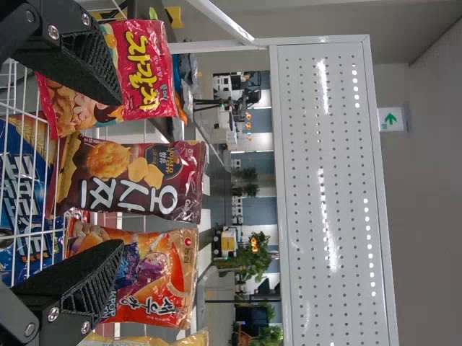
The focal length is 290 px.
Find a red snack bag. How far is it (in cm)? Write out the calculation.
Location: (106, 176)
Edge pixels: (53, 174), (201, 184)
Apparent span = √((201 - 53)² + (184 - 174)²) = 148 px
Physical span ≈ 24.1 cm
Depth = focal length × physical span / apparent span = 290 × 24.1 / 148 = 47.2 cm
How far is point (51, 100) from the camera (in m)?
0.423
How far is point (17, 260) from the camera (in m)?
0.371
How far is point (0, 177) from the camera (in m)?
0.358
